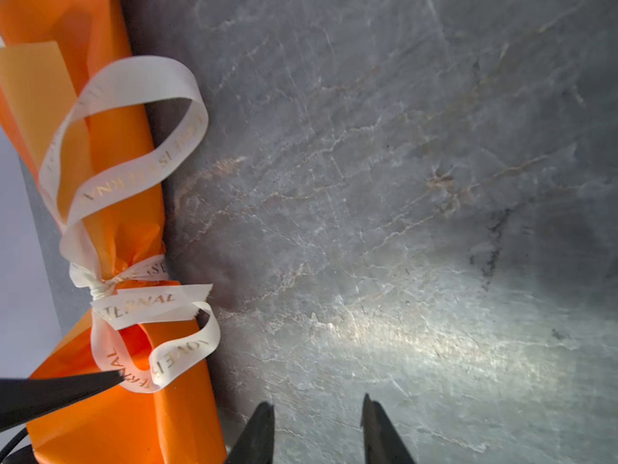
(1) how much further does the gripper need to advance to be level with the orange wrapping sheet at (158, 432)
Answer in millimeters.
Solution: Along the gripper's pointing direction, the orange wrapping sheet at (158, 432) lies ahead of the fingertips by 82 mm.
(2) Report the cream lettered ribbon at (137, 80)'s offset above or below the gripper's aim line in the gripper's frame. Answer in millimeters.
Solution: The TCP, moving up or down in gripper coordinates to center on the cream lettered ribbon at (137, 80), needs to go 95 mm up.
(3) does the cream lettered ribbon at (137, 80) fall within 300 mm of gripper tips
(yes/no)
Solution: Yes.
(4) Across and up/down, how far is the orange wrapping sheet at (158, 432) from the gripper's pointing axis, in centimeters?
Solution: The in-plane displacement from the gripper axis to the orange wrapping sheet at (158, 432) amounts to 12.1 cm to the left and 13.0 cm down.
